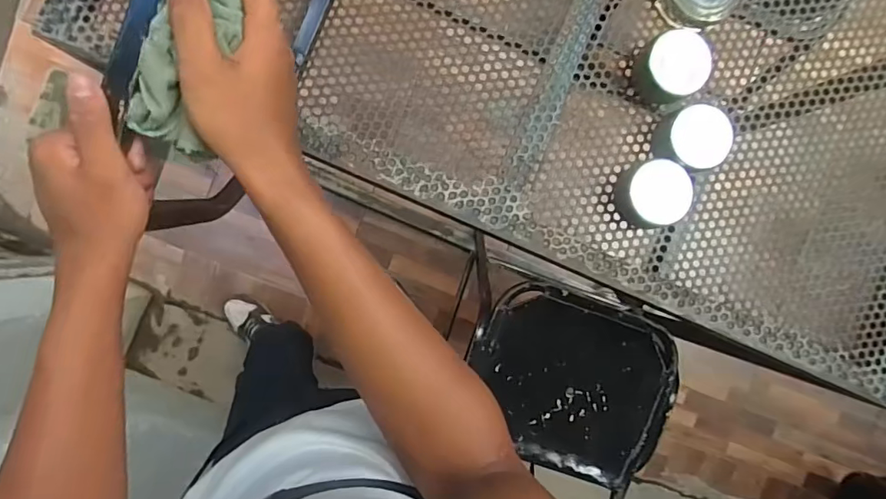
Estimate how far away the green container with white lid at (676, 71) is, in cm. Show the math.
Edge pixels: (633, 66), (712, 66)
Physical size ≈ 9.7 cm
Apparent size = 712 − 633 = 79 px
Focal length ≈ 510 px
Depth = focal length × physical size / apparent size = 510 × 9.7 / 79 = 62.6 cm
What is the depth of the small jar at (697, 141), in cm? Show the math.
Edge pixels: (652, 136), (734, 136)
Physical size ≈ 10.0 cm
Apparent size = 734 − 652 = 82 px
Depth = focal length × physical size / apparent size = 510 × 10.0 / 82 = 62.2 cm
